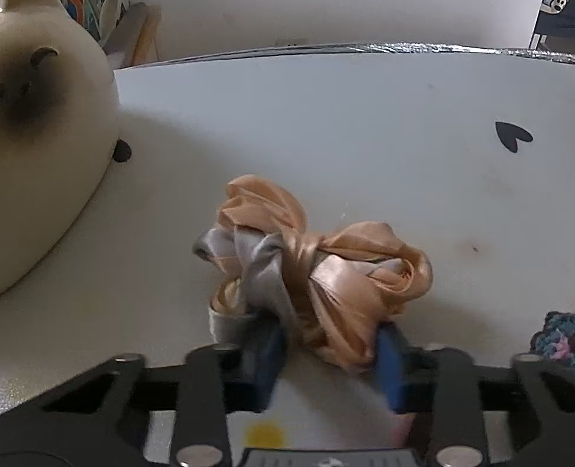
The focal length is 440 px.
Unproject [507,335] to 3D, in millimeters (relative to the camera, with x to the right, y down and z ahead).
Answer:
(94, 45, 170)

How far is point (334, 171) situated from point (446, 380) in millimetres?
162

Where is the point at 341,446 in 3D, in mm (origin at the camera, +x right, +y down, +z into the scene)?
(18, 77, 146)

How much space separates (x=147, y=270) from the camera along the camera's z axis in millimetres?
197

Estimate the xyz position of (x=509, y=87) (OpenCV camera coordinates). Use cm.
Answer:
(16.6, -11.1, 29.1)

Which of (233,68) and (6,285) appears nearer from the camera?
(6,285)

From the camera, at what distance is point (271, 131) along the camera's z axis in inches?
10.10

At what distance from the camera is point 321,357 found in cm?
16.4

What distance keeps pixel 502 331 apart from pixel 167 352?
142mm

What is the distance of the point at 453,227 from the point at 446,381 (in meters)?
0.136

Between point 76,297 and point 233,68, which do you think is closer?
point 76,297

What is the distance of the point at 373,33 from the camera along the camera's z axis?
1108 millimetres

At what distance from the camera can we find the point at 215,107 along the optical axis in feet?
0.902

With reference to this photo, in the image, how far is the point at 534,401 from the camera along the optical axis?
7.0cm

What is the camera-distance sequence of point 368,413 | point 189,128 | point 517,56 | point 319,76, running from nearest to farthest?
point 368,413 < point 189,128 < point 319,76 < point 517,56

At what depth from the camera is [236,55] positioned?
0.316 m

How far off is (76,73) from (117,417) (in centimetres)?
17.6

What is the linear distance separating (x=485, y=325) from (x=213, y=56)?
0.267m

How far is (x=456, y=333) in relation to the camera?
0.173 m

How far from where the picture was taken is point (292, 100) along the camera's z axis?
277 millimetres

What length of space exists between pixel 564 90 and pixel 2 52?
0.382 metres

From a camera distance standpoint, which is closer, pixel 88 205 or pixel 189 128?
pixel 88 205

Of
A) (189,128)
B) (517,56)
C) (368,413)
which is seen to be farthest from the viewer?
(517,56)
